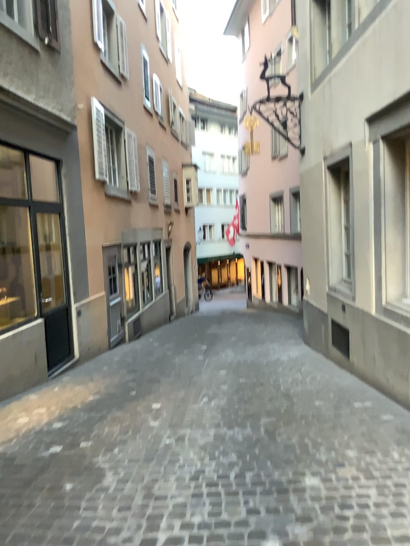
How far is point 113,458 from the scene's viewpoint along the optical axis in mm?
3328

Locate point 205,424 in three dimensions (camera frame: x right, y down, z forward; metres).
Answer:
(0.01, 1.36, 3.90)

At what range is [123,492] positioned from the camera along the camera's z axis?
2.82 meters

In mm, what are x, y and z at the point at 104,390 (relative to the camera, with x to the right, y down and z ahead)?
(-1058, 1313, 4824)

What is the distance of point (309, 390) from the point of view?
450cm

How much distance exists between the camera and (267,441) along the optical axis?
3480 millimetres

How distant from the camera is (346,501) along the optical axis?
2.59 m

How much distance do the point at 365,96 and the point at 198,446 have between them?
12.4 feet

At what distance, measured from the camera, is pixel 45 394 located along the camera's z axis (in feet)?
15.4

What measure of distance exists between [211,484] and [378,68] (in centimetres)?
398

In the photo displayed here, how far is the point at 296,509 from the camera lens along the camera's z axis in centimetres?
251

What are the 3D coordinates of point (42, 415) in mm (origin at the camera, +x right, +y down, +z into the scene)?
(-1500, 1386, 4215)

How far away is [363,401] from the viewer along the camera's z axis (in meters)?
4.08

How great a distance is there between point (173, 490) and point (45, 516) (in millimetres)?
753

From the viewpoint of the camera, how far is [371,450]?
10.6 feet
